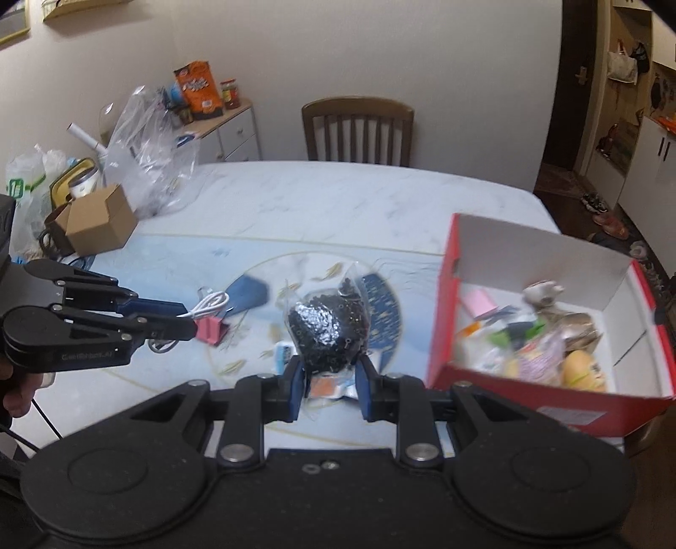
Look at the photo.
What's the depth to the spot at pixel (575,317)?
[A] 1368 millimeters [B] 300 millimeters [C] 641 millimeters [D] 140 millimeters
[B]
What's the camera's distance to the spot at pixel (520,166)?
[A] 1994 millimeters [B] 3551 millimeters [C] 1120 millimeters [D] 6324 millimeters
[C]
How much larger is the depth of the spot at pixel (183,335) than that of the spot at pixel (352,350)?
[A] 24 millimeters [B] 42 millimeters [C] 72 millimeters
[C]
Could you figure out which of the spot at pixel (423,314) and the spot at pixel (386,77) is farther away?
[A] the spot at pixel (423,314) [B] the spot at pixel (386,77)
[B]
What depth does the camera see the spot at pixel (210,115) at?
[A] 5548 millimeters [B] 1835 millimeters [C] 3191 millimeters [D] 1055 millimeters
[D]
